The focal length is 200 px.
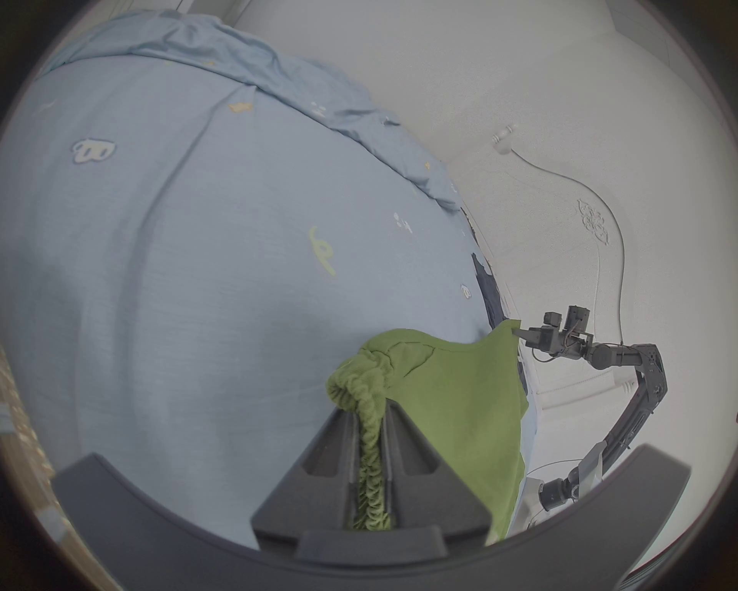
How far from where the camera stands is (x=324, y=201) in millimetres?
207

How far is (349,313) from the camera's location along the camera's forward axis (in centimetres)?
16.8

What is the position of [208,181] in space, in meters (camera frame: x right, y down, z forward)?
(-0.126, -0.090, 0.118)

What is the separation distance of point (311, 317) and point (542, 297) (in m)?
0.972

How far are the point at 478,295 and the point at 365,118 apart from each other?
1.715 ft

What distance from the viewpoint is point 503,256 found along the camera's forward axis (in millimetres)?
840

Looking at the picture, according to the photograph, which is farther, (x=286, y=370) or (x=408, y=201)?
(x=408, y=201)

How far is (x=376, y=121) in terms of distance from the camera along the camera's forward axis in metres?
0.388

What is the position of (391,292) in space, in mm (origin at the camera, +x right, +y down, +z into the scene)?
(26, -4, 223)

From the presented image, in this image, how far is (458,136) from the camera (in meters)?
1.081

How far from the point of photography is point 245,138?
15.9 centimetres

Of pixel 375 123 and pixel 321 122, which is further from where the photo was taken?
pixel 375 123

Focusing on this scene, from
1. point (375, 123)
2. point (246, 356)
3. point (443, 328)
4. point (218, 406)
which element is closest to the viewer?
point (218, 406)

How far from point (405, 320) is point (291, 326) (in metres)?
0.131

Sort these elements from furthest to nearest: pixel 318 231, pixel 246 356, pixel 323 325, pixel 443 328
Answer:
pixel 443 328 → pixel 318 231 → pixel 323 325 → pixel 246 356

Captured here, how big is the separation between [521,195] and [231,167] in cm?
114.3

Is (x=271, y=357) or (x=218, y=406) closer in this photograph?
(x=218, y=406)

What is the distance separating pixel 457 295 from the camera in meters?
0.380

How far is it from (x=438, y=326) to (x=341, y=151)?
1.074ft

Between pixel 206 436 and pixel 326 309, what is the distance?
114 mm

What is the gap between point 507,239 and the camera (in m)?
0.825

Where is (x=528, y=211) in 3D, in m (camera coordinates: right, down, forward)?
(0.758, -0.401, 0.747)

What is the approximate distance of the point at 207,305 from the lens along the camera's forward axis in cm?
9.5
